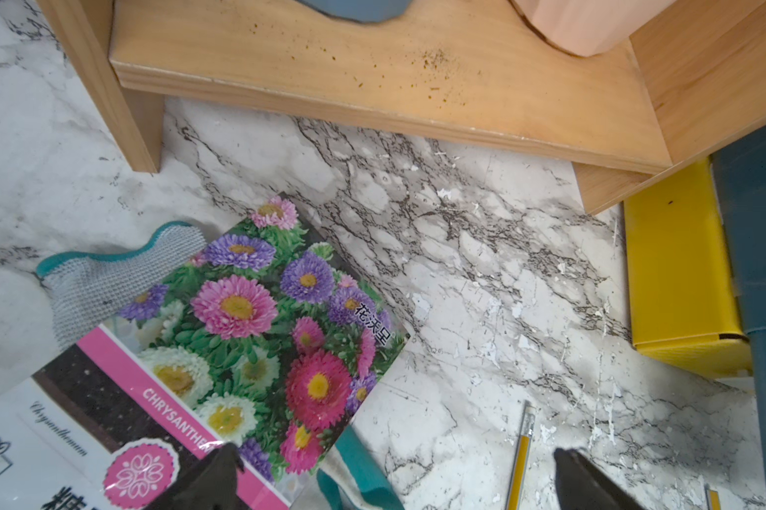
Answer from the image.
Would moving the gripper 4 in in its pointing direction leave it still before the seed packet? No
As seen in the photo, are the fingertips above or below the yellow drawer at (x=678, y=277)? Below
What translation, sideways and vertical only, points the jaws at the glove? 5 in left, 1 in up
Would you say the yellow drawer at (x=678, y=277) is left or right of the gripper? Right
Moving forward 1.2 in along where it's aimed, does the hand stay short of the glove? Yes
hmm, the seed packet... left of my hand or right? Left
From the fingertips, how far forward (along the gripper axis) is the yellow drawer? Around 7 in
